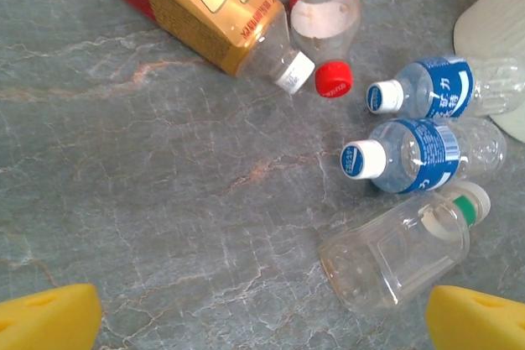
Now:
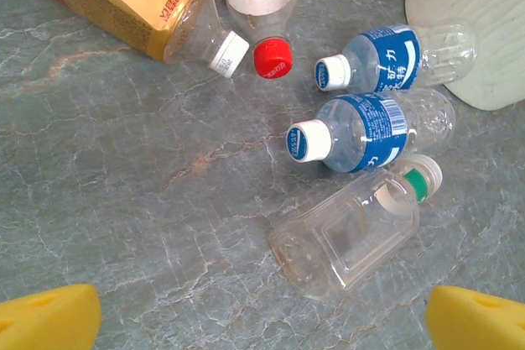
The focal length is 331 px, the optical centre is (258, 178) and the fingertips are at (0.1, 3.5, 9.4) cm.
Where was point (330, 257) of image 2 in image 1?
[383, 271]
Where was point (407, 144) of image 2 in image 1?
[458, 171]
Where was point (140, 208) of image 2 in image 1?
[203, 209]
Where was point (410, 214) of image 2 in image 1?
[460, 238]
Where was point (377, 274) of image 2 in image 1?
[419, 297]
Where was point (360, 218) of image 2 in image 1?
[404, 240]
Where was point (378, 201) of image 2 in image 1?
[423, 224]
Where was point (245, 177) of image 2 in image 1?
[299, 189]
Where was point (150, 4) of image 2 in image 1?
[233, 23]
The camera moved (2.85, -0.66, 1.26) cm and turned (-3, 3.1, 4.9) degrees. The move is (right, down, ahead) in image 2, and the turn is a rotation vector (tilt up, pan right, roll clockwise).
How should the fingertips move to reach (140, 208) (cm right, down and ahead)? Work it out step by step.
Same point in image 1: (203, 209)
Lens distortion: small
With the camera's turn undone = (203, 209) rotated by (3, -3.1, -4.9) degrees = (187, 197)
Disparity in x = 187 − 140 = 47 px
Pixels from centre = 187 − 258 = -71 px
Depth = (focal length × move right − pixels from centre × move ahead) / disparity = (331 × 2.85 − (-71) × 1.26) / 47 = (943.35 − (-89.46)) / 47 = 1032.81 / 47 = 22.0 cm
Right of the camera = (x − centre x) × depth / focal length = (140 − 258) × 22.0 / 331 = -7.8 cm
Down from the camera = (y − centre y) × depth / focal length = (208 − 178) × 22.0 / 331 = 2.0 cm
Offset = (right, down, depth) − fingertips = (-7.8, 2.0, 22.0) − (0.1, 3.5, 9.4) = (-7.9, -1.5, 12.6) cm
Would the fingertips close on that exact spot? no
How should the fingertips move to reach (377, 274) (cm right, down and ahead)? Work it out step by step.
Same point in image 1: (419, 297)
Lens distortion: small
With the camera's turn undone = (419, 297) rotated by (3, -3.1, -4.9) degrees = (403, 262)
Disparity in x = 403 − 377 = 26 px
Pixels from centre = 403 − 258 = 145 px
Depth = (focal length × move right − pixels from centre × move ahead) / disparity = (331 × 2.85 − 145 × 1.26) / 26 = (943.35 − 182.7) / 26 = 760.65 / 26 = 29.3 cm
Right of the camera = (x − centre x) × depth / focal length = (377 − 258) × 29.3 / 331 = 10.5 cm
Down from the camera = (y − centre y) × depth / focal length = (274 − 178) × 29.3 / 331 = 8.5 cm
Offset = (right, down, depth) − fingertips = (10.5, 8.5, 29.3) − (0.1, 3.5, 9.4) = (10.4, 5.0, 19.9) cm
Would the fingertips close on that exact spot? no
